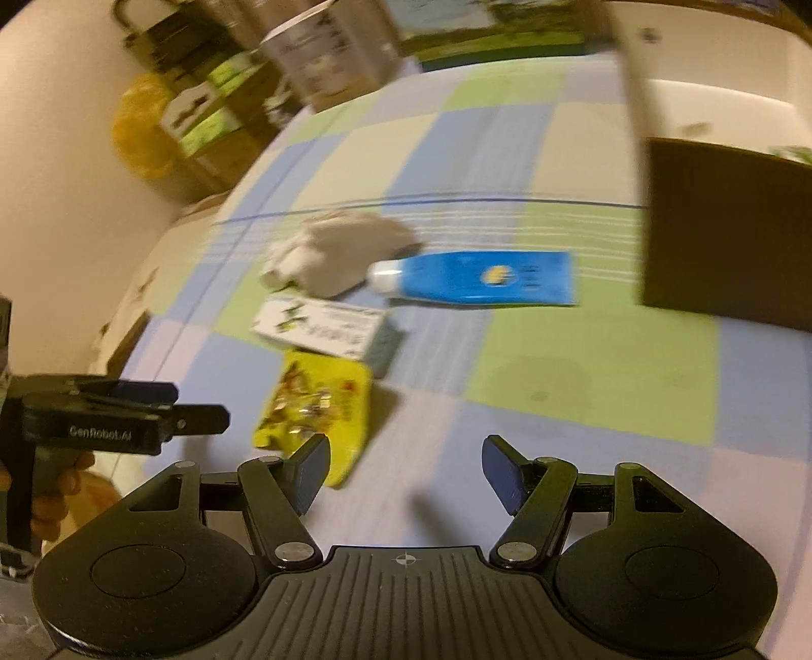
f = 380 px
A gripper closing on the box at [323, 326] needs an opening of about 3.8 cm.
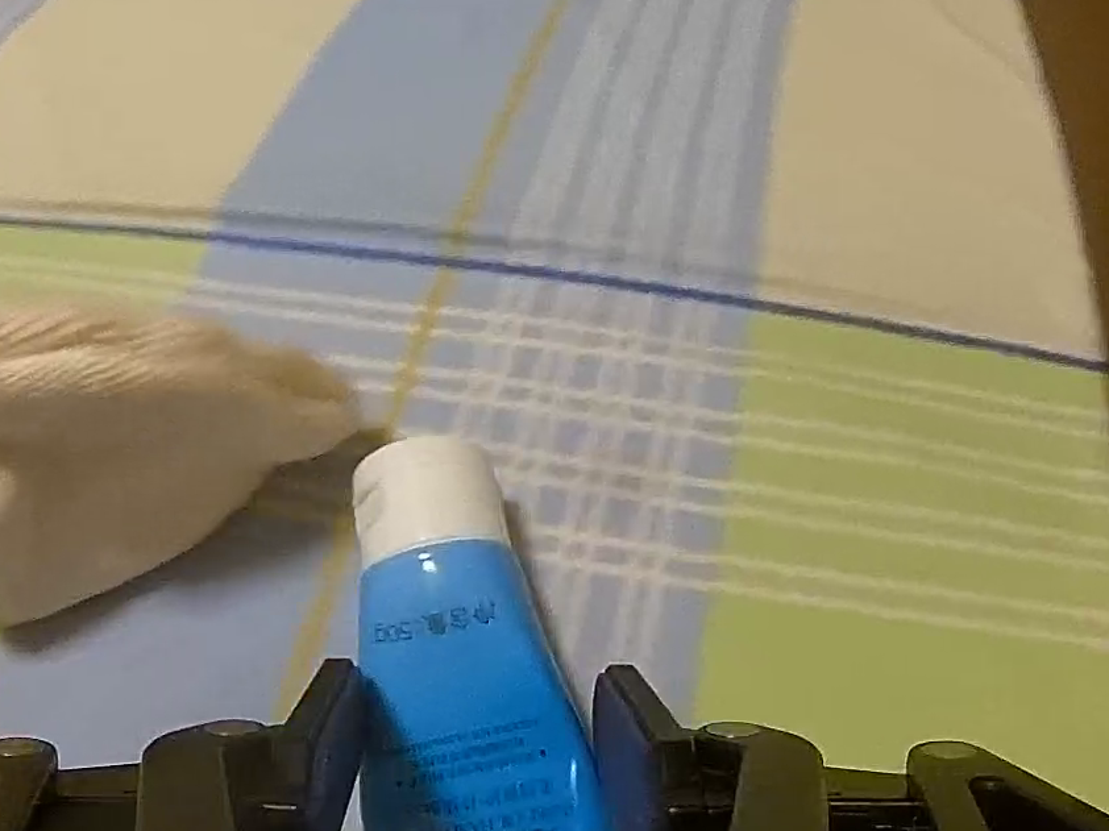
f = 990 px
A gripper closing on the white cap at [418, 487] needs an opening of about 2.5 cm.
